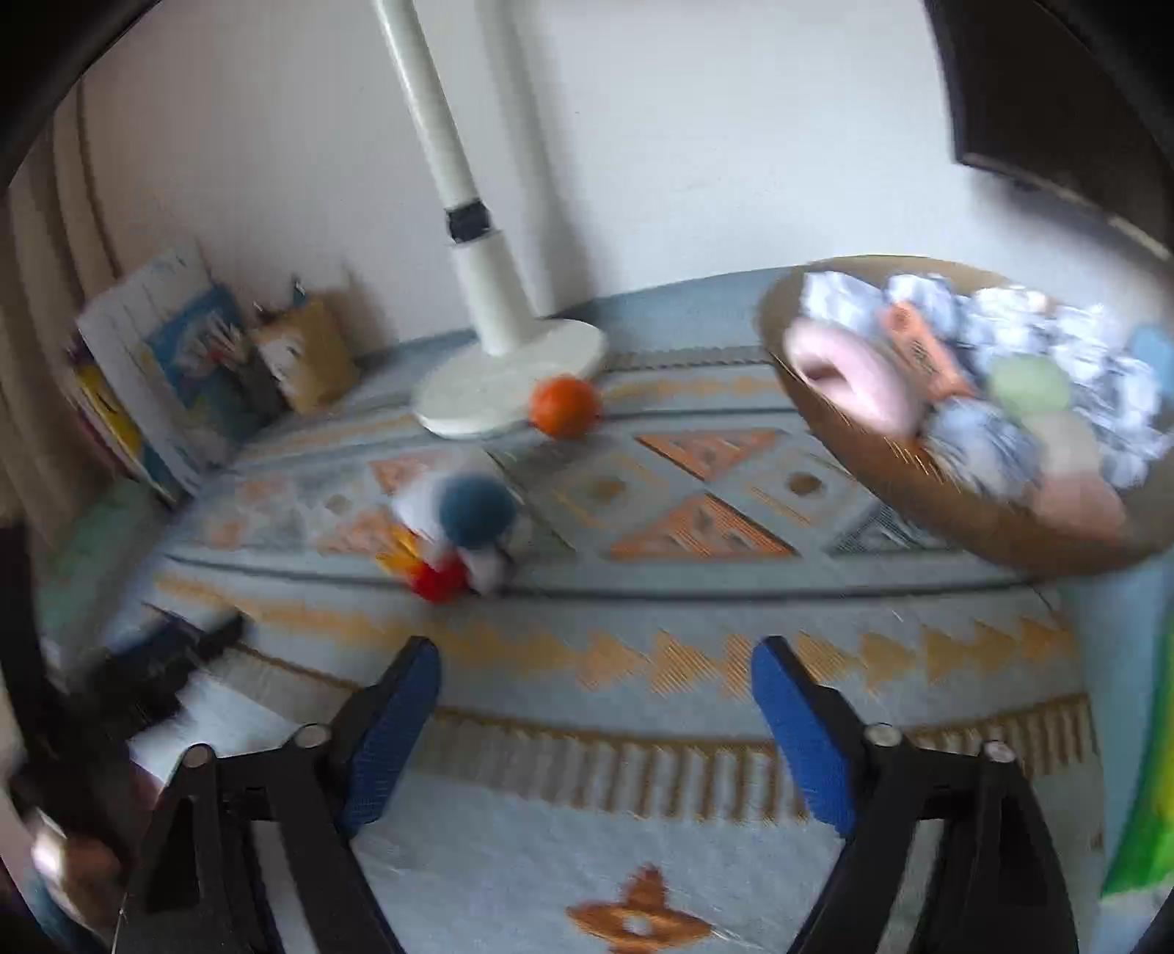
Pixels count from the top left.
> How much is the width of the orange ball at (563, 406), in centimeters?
around 4.2 cm
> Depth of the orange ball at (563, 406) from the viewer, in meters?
around 0.252 m
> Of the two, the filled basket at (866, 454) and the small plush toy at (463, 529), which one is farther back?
the small plush toy
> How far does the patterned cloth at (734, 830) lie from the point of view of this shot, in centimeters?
around 11.4 cm
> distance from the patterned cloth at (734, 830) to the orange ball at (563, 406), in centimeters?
around 22.2 cm
